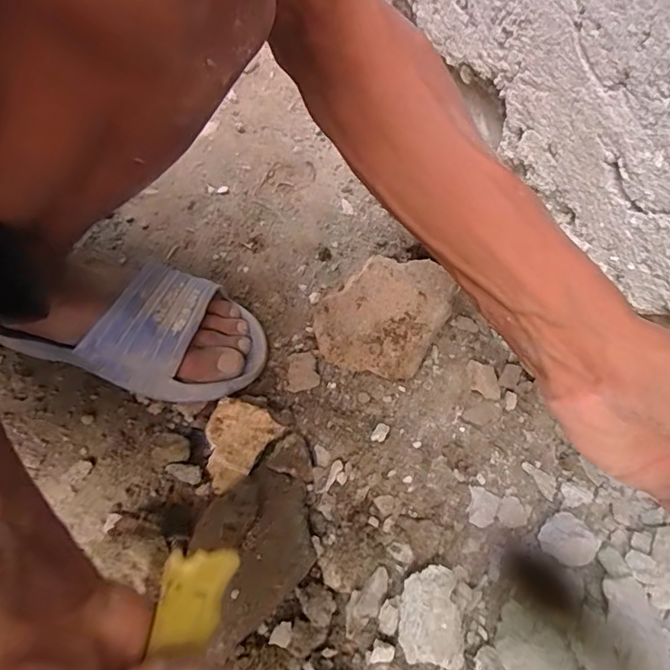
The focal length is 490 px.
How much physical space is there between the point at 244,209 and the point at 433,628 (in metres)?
0.435

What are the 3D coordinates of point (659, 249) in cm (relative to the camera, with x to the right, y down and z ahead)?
(22.8, -6.0, 31.7)

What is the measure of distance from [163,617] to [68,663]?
3.6cm

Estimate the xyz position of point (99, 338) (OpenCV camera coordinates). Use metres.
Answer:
(-0.184, 0.002, 0.410)

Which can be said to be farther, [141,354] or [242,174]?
[242,174]

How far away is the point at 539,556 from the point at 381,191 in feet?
0.872

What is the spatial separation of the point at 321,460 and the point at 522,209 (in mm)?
240

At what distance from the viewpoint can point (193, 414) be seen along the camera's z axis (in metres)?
0.429

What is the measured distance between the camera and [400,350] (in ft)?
1.279

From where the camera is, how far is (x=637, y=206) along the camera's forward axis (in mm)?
324

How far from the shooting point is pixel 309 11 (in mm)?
250

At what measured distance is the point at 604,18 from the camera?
0.980ft

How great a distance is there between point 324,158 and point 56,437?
39.8cm

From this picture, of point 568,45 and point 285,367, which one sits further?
point 285,367

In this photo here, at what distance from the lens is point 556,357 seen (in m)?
0.209

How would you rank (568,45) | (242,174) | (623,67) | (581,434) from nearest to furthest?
(581,434), (623,67), (568,45), (242,174)

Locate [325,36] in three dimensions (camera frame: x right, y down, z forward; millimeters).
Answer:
(-4, -161, 257)

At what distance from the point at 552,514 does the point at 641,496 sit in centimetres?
8.7

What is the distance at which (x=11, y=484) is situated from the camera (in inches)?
10.24

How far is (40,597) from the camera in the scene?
0.202 meters

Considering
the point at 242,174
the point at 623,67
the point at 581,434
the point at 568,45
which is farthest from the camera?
the point at 242,174

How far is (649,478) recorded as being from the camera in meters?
0.228

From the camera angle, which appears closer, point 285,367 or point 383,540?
point 383,540
